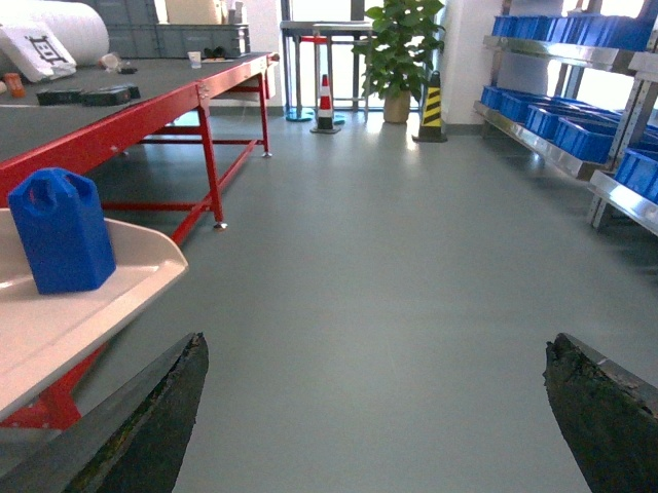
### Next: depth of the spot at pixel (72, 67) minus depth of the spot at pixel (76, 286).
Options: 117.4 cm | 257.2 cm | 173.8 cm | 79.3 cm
173.8 cm

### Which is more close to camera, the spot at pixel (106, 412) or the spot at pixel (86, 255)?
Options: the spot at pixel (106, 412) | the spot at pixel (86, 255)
the spot at pixel (106, 412)

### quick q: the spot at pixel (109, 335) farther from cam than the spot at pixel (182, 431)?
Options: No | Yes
Yes

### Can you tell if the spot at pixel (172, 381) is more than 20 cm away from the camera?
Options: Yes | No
No

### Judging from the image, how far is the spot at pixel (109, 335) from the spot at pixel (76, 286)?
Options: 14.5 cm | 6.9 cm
6.9 cm

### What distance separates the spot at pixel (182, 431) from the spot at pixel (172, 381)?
1.5 cm

